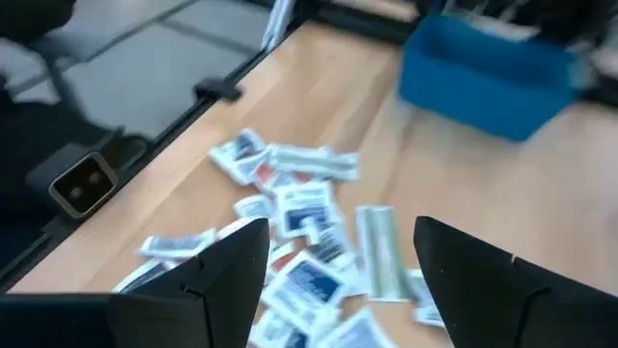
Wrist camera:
How far and in which direction is the white packet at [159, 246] from the gripper's fingertips? Give it as x, y, z in centimetres using camera axes x right, y down, z forward.
-13.5, 4.1, 14.5
